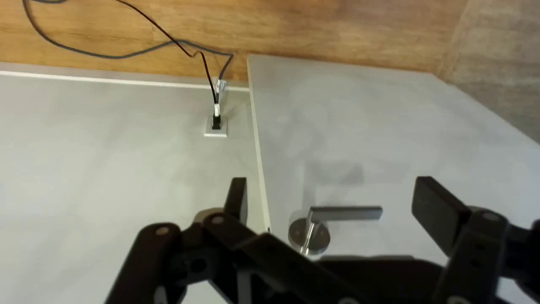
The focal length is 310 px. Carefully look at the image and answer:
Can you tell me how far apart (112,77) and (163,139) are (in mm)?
448

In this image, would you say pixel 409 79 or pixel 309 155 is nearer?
pixel 309 155

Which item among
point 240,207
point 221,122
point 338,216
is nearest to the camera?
point 240,207

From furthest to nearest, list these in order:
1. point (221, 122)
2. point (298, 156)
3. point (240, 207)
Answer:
point (221, 122)
point (298, 156)
point (240, 207)

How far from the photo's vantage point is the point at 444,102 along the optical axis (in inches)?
41.52

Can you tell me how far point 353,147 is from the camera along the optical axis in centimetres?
72.0

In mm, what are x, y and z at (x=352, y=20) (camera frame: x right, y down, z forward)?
(297, -488, 1138)

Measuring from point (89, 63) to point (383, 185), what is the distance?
3.642 ft

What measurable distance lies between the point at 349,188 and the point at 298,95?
1.366ft

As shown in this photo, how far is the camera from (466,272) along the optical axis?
3.13 inches

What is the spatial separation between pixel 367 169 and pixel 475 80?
98.2cm

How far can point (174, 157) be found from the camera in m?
0.823

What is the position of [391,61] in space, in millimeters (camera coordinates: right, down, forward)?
(480, -370, 1248)

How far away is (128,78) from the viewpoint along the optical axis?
3.765ft

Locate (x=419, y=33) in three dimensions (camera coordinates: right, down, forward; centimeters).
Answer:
(56.7, -45.8, 118.7)

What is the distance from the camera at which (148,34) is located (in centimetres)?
110.7

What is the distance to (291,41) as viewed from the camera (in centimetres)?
116.3

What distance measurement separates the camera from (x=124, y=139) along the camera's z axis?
0.860 m

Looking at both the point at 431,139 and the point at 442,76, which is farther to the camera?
the point at 442,76

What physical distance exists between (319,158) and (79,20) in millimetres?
975

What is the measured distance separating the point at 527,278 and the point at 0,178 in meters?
0.910

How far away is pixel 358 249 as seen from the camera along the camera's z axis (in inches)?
18.60
